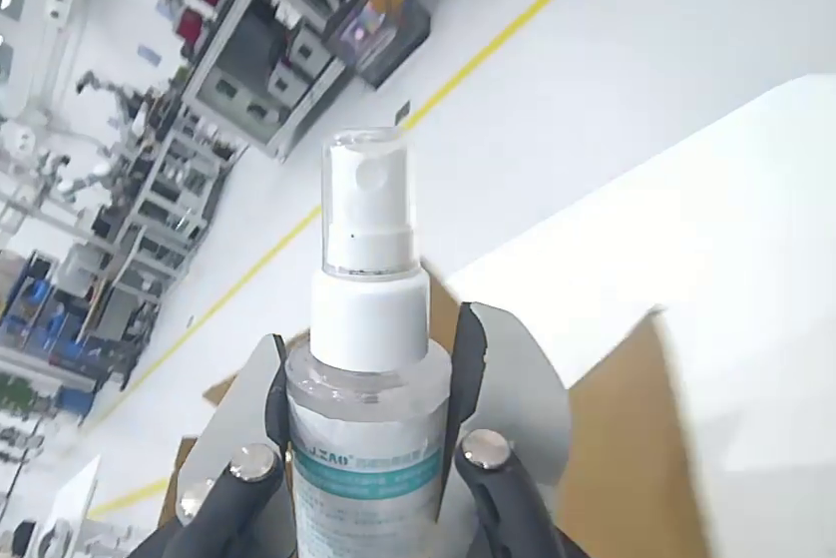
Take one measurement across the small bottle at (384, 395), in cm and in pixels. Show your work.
True size ≈ 3.5 cm
Endpoints: (288, 395), (448, 395)
Apparent size = 448 − 288 = 160 px
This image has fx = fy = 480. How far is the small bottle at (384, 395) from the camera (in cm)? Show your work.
Distance = focal length × true size ÷ apparent size = 480 × 3.5 ÷ 160 = 10.5 cm
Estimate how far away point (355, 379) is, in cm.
10.4
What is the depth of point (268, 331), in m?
2.864
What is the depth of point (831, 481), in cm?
28.2
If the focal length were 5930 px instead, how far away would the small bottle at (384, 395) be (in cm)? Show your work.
Distance = focal length × true size ÷ apparent size = 5930 × 3.5 ÷ 160 = 129.7 cm
